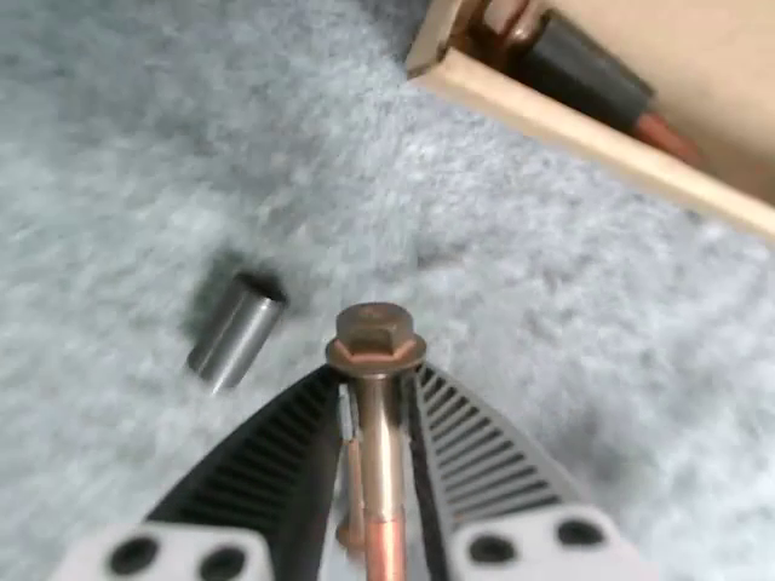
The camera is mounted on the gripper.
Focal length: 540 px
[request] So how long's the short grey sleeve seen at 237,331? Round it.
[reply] 0.04 meters
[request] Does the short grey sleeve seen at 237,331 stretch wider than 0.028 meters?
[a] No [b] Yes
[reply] [a]
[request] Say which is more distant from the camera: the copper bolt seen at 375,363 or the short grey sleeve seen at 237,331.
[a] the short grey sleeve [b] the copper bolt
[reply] [a]
